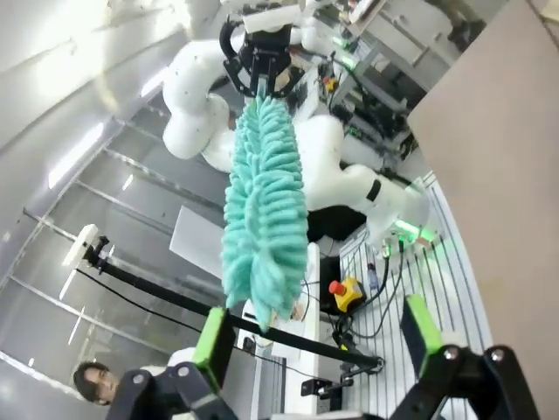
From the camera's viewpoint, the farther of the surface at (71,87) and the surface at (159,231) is the surface at (159,231).
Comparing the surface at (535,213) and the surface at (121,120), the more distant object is the surface at (121,120).
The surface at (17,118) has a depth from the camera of 1.6 metres.
